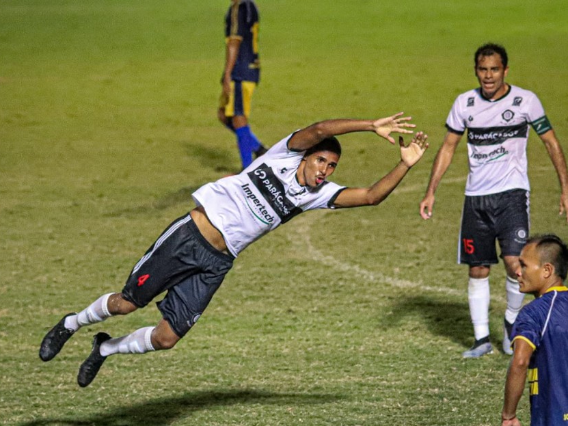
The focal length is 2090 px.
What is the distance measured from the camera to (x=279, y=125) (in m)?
38.0

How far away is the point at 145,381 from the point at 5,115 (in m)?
25.4

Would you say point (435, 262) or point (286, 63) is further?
point (286, 63)

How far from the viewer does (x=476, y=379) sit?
1591 cm

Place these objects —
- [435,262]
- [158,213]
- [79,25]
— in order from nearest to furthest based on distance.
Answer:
[435,262] < [158,213] < [79,25]

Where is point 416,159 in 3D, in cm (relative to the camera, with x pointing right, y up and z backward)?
(83, 33, -1307)

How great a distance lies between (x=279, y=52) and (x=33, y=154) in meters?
20.3

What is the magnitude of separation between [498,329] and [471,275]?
1.29 metres

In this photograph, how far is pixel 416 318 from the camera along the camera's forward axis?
61.9 ft

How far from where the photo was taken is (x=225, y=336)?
59.7 ft

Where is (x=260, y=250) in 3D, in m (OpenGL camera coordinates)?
(-0.26, -0.43, -23.78)

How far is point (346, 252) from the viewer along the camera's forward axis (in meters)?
23.2

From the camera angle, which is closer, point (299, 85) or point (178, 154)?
point (178, 154)

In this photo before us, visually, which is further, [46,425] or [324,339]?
[324,339]

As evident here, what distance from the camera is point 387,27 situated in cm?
6177

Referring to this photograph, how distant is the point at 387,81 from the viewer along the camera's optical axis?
46.3m

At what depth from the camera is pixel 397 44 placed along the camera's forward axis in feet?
184

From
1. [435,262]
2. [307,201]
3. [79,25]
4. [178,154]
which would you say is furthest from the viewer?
[79,25]

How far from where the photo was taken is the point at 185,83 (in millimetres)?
47177

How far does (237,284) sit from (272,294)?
2.59ft

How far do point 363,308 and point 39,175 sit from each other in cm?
1285

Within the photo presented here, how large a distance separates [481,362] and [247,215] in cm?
364

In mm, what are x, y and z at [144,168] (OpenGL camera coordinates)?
(-2158, 688, -32333)
